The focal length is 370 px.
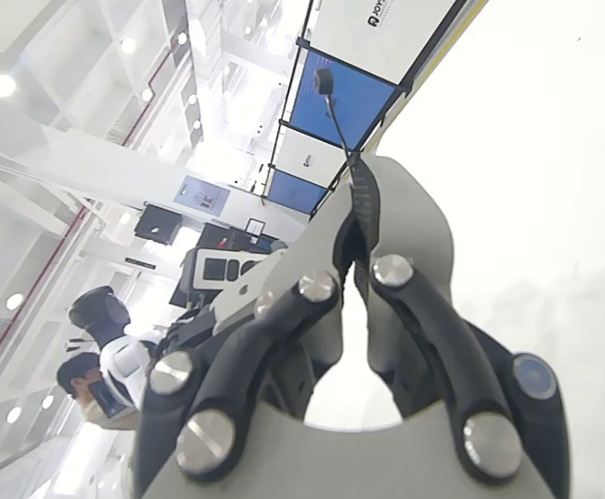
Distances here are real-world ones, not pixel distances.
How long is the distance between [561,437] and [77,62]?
17.419 feet

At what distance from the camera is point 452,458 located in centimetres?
6.2

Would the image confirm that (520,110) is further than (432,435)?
Yes

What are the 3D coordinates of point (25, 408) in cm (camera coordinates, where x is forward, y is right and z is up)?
(579.6, -326.3, -182.9)

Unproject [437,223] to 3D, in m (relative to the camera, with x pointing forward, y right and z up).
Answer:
(0.099, 0.038, 0.007)

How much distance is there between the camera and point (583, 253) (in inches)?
7.14

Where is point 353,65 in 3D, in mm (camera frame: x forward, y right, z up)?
(2391, 352, 1300)

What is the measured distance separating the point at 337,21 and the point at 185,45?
411.5cm

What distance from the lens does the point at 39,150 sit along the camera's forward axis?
3861 mm

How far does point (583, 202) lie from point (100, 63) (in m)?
5.446

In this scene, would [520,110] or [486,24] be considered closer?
[520,110]

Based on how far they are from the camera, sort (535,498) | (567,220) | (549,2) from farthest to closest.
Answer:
1. (549,2)
2. (567,220)
3. (535,498)

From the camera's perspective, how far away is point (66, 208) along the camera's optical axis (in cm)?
512.1

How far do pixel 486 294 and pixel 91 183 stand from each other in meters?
4.258

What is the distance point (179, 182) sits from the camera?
13.064 feet

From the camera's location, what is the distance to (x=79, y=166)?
12.828 ft

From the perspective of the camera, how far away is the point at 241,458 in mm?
69

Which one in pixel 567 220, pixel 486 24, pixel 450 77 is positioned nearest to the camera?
pixel 567 220

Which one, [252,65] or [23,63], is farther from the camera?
[252,65]

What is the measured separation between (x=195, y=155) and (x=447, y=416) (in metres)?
6.392

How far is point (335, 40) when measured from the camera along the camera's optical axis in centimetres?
223.7

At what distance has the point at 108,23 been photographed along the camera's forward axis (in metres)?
4.278

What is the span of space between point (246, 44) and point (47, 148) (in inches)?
122.39
